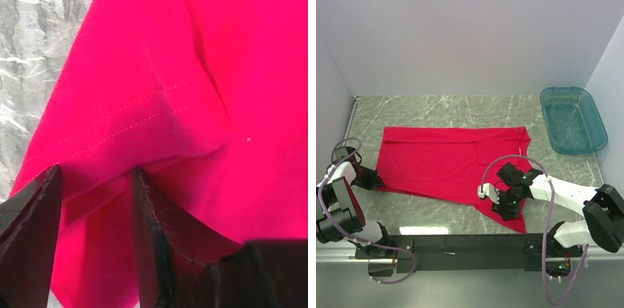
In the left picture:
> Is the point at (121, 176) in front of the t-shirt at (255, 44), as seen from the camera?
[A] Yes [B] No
B
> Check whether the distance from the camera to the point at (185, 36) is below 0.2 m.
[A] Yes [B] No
A
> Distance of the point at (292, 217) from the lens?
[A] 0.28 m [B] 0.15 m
B
